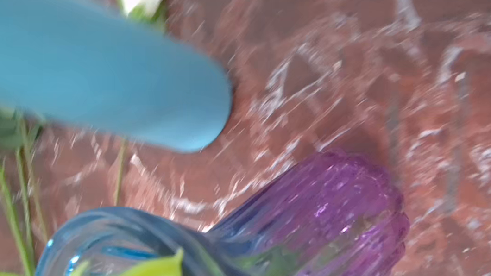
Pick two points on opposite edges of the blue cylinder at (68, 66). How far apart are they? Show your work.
True size ≈ 7.5 cm
Opposite edges: (47, 118), (95, 3)
Apparent size = √((95 - 47)² + (118 - 3)²) = 125 px
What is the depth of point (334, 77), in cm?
29.9
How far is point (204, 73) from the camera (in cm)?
29.2
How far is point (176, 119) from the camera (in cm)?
27.4
